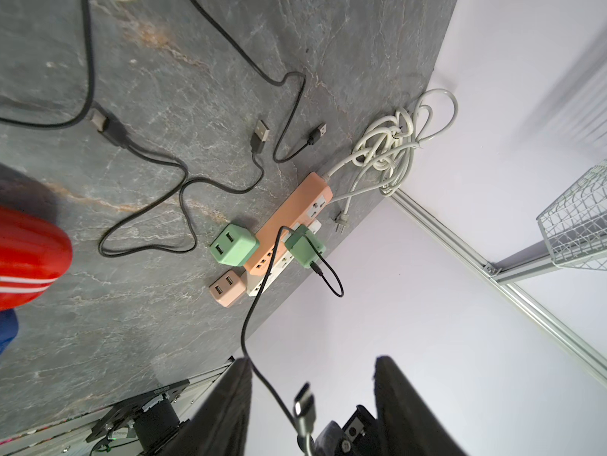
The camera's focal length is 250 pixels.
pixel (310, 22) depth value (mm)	199
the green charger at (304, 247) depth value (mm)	359
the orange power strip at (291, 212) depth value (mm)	354
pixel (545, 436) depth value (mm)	652
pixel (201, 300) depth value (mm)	375
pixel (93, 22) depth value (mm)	118
